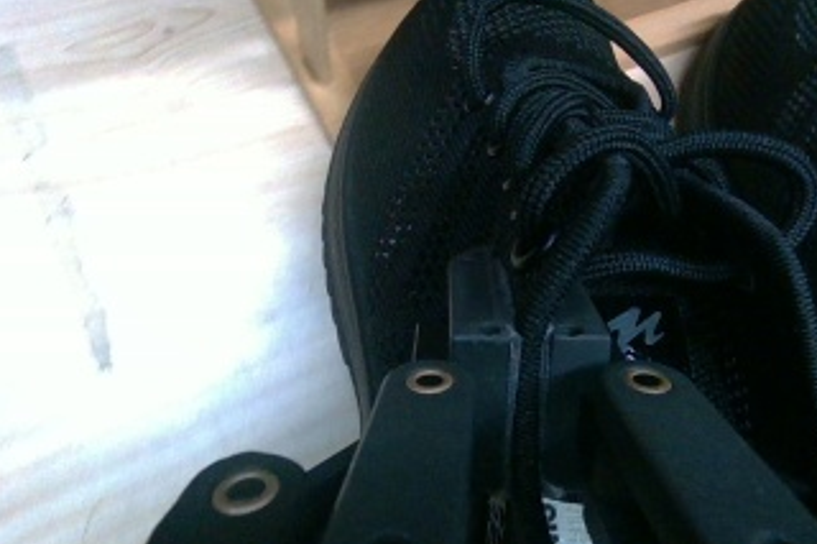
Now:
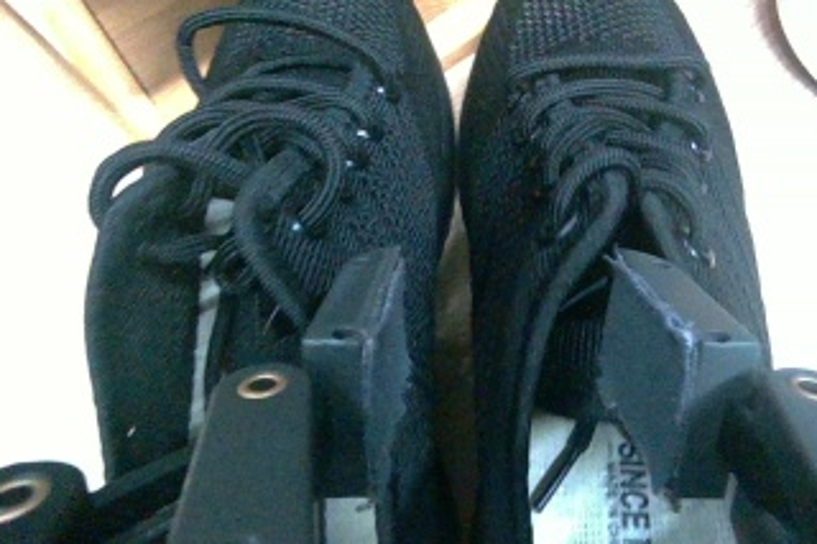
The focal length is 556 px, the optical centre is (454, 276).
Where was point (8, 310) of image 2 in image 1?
[129, 189]
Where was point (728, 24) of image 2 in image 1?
out of view
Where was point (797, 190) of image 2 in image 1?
out of view
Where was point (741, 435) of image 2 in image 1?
on the gripper
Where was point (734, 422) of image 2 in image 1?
on the gripper
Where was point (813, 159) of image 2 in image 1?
out of view
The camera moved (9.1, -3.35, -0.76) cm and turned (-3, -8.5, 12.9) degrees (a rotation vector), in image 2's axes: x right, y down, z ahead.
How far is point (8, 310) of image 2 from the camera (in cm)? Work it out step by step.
Same point in image 1: (129, 189)
Lens distortion: small
Without the rotation = (129, 189) rotated by (3, 8.5, -12.9) degrees = (216, 228)
Disparity in x = 216 − 8 = 208 px
Pixels from centre = 216 − 454 = -238 px
Depth = (focal length × move right − pixels from centre × move ahead) / disparity = (556 × 9.1 − (-238) × (-0.76)) / 208 = (5059.6 − 180.88) / 208 = 4878.72 / 208 = 23.5 cm
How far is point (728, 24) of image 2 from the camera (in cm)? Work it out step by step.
Same point in image 1: out of view, so can't triangulate
Depth by eye ≈ 25.0 cm
